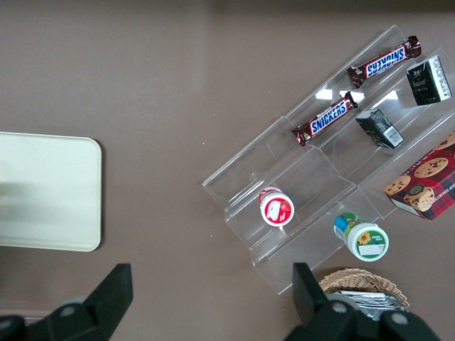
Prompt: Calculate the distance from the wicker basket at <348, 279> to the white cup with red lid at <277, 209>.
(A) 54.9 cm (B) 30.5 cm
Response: B

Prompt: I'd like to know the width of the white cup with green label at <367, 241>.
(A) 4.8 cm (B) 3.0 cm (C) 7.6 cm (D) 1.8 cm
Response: A

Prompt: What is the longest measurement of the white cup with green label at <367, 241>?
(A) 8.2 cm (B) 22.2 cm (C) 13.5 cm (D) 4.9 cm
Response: A

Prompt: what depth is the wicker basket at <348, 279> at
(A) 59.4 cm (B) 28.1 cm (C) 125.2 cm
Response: A

